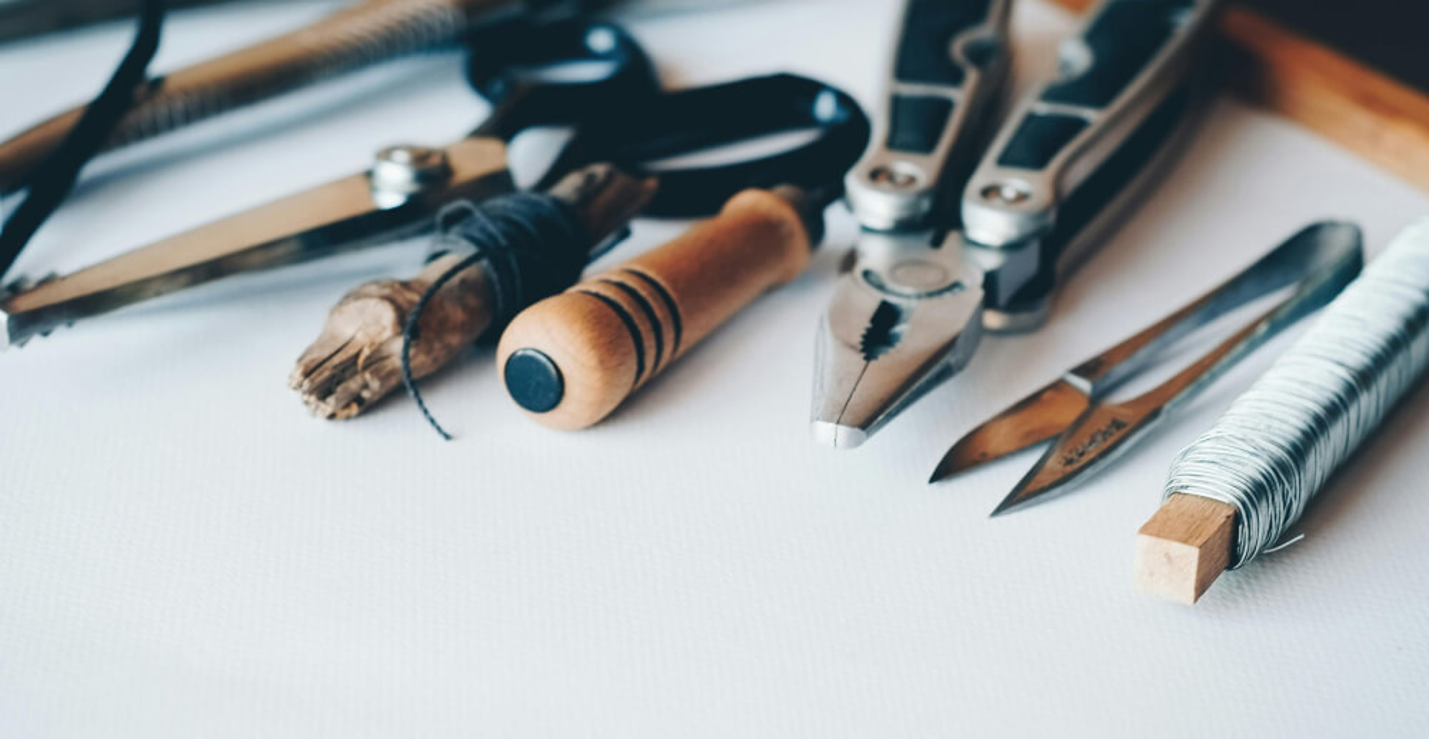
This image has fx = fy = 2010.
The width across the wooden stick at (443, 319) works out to 1.7cm.
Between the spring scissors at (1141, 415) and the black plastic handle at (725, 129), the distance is 14.7cm.
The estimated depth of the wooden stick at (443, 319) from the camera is 39.0cm.
